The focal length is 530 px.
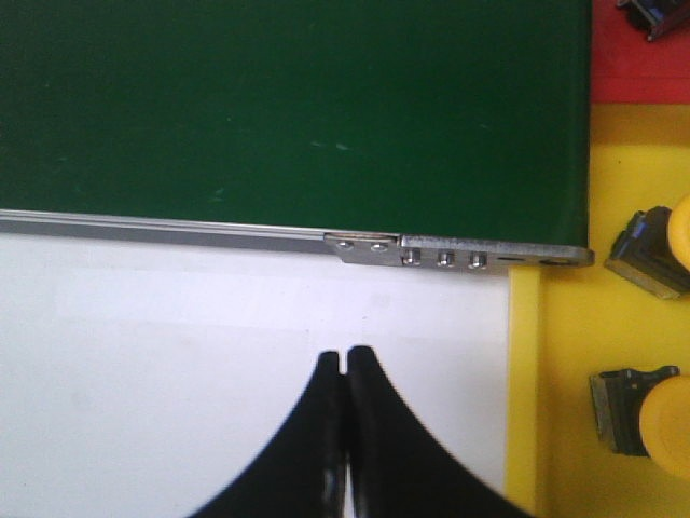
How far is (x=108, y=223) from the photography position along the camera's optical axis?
25.0 centimetres

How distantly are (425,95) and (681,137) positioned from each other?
0.480ft

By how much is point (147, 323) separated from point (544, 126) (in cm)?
23.6

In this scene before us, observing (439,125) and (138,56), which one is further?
(138,56)

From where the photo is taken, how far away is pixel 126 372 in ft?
1.003

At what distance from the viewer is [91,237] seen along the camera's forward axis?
1.064ft

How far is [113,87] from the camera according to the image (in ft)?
0.851

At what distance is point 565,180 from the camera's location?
0.736 feet

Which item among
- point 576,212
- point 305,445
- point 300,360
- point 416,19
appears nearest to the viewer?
point 305,445

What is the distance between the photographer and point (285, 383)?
11.54 inches

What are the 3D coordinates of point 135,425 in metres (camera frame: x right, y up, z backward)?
(-0.115, -0.100, -0.300)

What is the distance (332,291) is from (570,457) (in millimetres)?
146

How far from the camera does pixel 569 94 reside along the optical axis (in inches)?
9.09

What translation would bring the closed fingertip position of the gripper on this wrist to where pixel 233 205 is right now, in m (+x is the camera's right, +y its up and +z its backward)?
(-0.052, 0.051, -0.124)

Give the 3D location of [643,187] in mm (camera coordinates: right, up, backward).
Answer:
(160, 31, -284)

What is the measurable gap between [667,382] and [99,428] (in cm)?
28.3

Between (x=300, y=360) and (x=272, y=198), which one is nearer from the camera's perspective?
(x=272, y=198)

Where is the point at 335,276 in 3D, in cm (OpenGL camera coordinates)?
(-0.3, -1.7, -30.1)

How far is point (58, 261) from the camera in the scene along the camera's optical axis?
0.324 meters

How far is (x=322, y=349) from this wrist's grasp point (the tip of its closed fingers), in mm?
180

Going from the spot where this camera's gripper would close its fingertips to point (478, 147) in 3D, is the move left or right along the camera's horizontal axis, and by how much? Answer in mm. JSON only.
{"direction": "right", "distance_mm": 57}

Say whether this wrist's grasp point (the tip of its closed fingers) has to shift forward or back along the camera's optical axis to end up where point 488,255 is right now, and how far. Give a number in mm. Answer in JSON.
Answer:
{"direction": "forward", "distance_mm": 110}

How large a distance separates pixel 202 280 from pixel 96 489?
0.127 m

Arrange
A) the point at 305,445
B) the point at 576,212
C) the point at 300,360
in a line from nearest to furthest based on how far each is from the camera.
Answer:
the point at 305,445, the point at 576,212, the point at 300,360

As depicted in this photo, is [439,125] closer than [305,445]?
No

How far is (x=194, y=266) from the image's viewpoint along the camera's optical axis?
31.3 centimetres

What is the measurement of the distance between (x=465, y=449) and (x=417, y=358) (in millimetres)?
50
